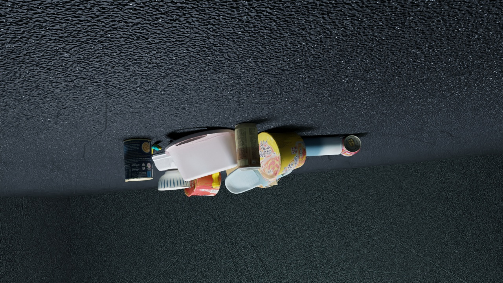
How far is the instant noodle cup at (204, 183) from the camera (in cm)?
142.7
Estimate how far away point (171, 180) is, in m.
1.30
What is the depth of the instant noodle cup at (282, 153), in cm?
106.0
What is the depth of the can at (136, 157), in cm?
99.7
